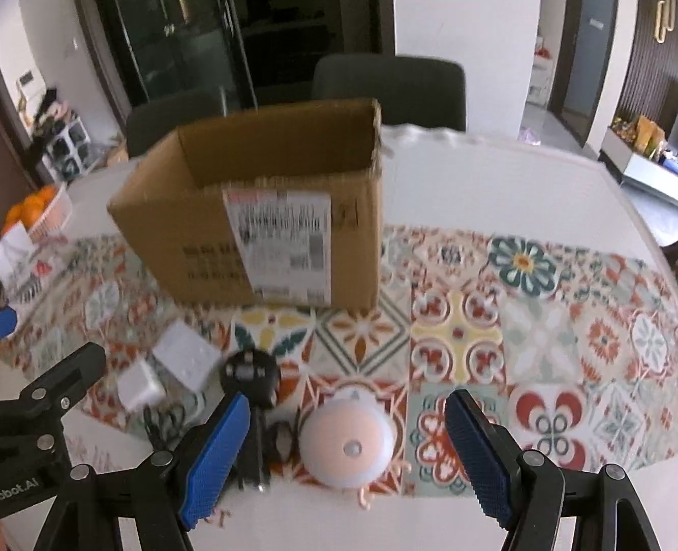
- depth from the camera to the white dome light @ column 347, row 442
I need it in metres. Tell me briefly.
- I'd estimate 0.199 metres.
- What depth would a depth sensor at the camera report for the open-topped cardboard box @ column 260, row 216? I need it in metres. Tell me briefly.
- Estimated at 0.215 metres.
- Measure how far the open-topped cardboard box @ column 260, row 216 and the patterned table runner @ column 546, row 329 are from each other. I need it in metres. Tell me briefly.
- I get 0.291 metres.
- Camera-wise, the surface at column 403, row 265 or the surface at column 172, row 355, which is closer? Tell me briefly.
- The surface at column 172, row 355 sits closer.
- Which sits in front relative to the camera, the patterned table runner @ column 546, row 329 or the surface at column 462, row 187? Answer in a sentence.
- The nearer one is the patterned table runner @ column 546, row 329.
